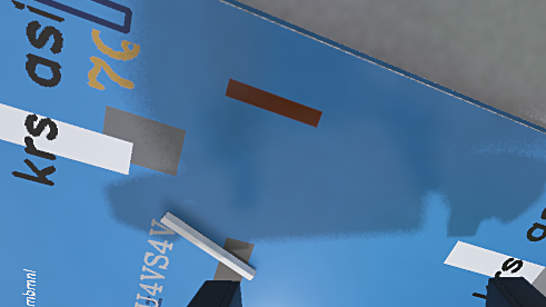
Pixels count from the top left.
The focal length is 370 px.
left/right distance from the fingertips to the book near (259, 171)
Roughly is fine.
Left 34mm
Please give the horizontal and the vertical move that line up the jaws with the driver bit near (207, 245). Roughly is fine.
Left 54mm / up 5mm
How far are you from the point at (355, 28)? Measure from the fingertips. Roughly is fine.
89mm
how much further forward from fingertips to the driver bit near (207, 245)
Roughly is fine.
23mm
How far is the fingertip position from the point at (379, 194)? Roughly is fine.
37mm
